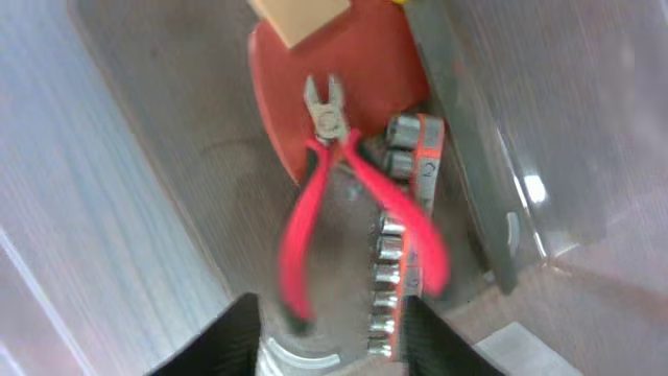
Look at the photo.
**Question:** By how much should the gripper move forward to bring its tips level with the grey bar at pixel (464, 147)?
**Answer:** 0.099 m

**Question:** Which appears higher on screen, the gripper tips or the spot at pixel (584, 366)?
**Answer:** The gripper tips

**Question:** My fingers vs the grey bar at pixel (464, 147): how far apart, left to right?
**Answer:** Right 0.070 m

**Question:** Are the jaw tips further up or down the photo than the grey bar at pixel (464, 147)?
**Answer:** Down

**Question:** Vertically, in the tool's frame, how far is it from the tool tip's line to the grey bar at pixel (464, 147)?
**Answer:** Up 0.016 m

